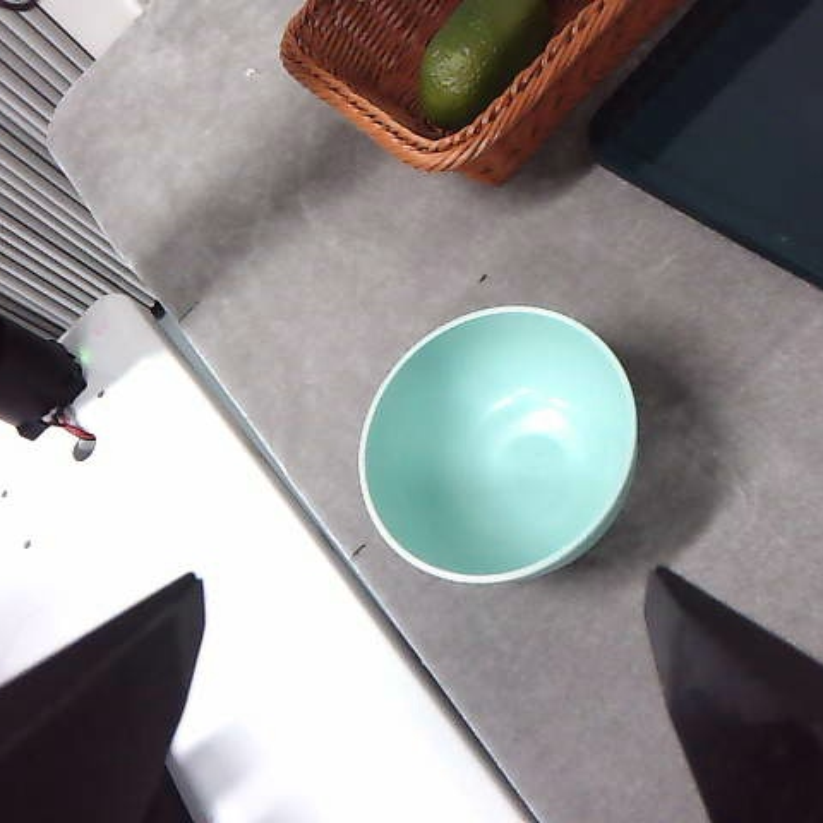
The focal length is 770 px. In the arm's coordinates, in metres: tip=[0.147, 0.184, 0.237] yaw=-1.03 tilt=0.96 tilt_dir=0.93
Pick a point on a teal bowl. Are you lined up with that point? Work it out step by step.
Teal bowl: at (498, 455)
Where the gripper would land if lowered vertically: (688, 730)
Error right in the picture ≈ -0.068 m
Error up in the picture ≈ 0.122 m
Picture right, in the arm's axes = (cos(yaw), sin(yaw)) = (cos(-1.03), sin(-1.03)) = (0.515, -0.857)
Picture up, in the arm's axes = (-sin(yaw), cos(yaw)) = (0.857, 0.515)
Move = error right × picture right + error up × picture up = -0.068 × (0.515, -0.857) + 0.122 × (0.857, 0.515) = (0.070, 0.121) m
New position = tip + move = (0.147, 0.184) + (0.070, 0.121) = (0.217, 0.305) m
Length of the move = √(0.070² + 0.121²) = 0.140 m
Lined up (within 0.02 m)? 0.140 ≥ 0.02, so no
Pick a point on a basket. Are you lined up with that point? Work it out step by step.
Basket: at (352, 52)
Where the gripper would land if lowered vertically: (688, 730)
Error right in the picture ≈ -0.139 m
Error up in the picture ≈ 0.396 m
Picture right, in the arm's axes = (cos(yaw), sin(yaw)) = (cos(-1.03), sin(-1.03)) = (0.515, -0.857)
Picture up, in the arm's axes = (-sin(yaw), cos(yaw)) = (0.857, 0.515)
Move = error right × picture right + error up × picture up = -0.139 × (0.515, -0.857) + 0.396 × (0.857, 0.515) = (0.268, 0.323) m
New position = tip + move = (0.147, 0.184) + (0.268, 0.323) = (0.415, 0.507) m
Length of the move = √(0.268² + 0.323²) = 0.420 m
Lined up (within 0.02 m)? 0.420 ≥ 0.02, so no
